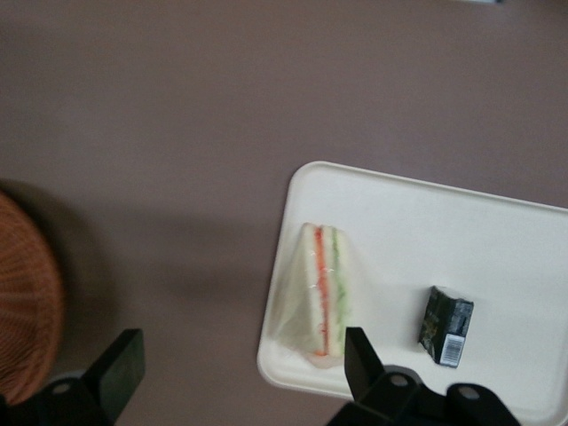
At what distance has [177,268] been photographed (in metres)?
0.412

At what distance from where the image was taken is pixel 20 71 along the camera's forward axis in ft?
1.306

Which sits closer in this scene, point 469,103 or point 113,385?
point 113,385

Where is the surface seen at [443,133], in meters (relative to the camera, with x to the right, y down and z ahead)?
(0.185, -0.099, 0.405)

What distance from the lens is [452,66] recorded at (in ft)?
1.318

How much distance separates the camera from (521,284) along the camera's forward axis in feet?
1.354

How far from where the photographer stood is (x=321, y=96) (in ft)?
1.321

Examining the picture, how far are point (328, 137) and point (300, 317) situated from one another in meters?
0.215

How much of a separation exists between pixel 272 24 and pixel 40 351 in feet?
1.465

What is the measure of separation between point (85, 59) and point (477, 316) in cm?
55.7

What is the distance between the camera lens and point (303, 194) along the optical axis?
1.333ft

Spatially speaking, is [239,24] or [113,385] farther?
[239,24]

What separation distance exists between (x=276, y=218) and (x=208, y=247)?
0.088 meters

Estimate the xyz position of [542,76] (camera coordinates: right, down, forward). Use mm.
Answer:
(301, -165, 402)

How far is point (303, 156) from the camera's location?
40.6 cm

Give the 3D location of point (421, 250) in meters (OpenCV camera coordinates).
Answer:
(0.161, 0.039, 0.410)

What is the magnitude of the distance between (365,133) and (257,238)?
0.582 ft

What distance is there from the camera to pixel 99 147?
40.3 centimetres

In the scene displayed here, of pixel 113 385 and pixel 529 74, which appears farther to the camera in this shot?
pixel 529 74

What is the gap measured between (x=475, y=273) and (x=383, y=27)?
0.312 meters

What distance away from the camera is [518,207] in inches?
16.09
